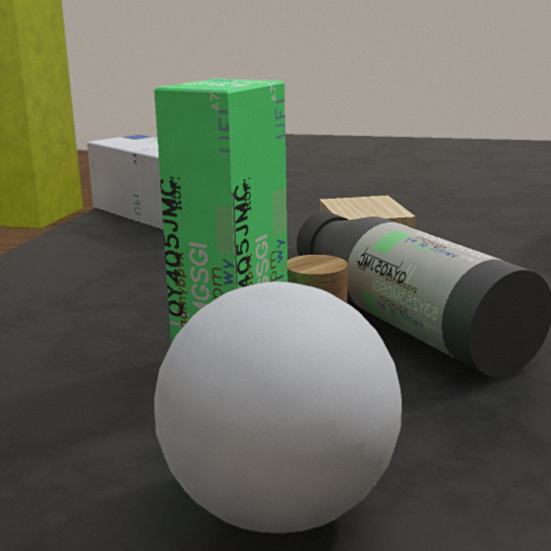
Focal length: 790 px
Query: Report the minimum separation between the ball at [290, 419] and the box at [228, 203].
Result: 3.8 cm
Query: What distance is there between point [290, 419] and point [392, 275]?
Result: 15.3 cm
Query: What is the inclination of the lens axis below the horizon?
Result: 19°
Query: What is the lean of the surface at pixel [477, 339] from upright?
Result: 0°
